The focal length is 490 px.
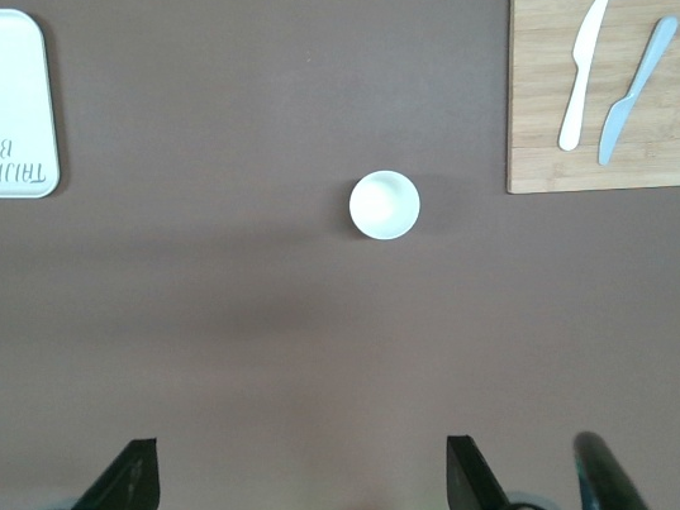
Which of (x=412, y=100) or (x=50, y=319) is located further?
(x=50, y=319)

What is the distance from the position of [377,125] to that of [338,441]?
434 mm

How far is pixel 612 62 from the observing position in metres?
0.58

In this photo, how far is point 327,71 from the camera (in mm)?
592

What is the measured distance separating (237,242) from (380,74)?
27.4cm

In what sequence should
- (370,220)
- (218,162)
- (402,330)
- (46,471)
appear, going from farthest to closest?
(46,471)
(402,330)
(218,162)
(370,220)

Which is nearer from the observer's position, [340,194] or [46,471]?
[340,194]

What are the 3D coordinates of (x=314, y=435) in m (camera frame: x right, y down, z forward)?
(-0.036, 0.258, 0.689)

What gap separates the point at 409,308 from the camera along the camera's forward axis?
0.65 metres

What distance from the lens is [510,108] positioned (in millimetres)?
591

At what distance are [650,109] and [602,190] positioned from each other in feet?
0.35

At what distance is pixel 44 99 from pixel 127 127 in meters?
0.10

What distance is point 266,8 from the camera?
579 mm

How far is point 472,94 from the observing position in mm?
595

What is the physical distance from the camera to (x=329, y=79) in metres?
0.59

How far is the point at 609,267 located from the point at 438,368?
25.8cm

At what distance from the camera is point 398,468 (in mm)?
698

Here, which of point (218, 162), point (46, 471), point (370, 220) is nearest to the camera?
point (370, 220)

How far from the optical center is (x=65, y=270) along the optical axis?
0.65 metres

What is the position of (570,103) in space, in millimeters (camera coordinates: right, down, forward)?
(274, -180, 586)

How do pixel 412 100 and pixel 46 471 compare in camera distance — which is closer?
pixel 412 100

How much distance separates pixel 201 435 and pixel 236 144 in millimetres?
411

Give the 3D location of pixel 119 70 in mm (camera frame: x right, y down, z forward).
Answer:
(-268, -225, 594)
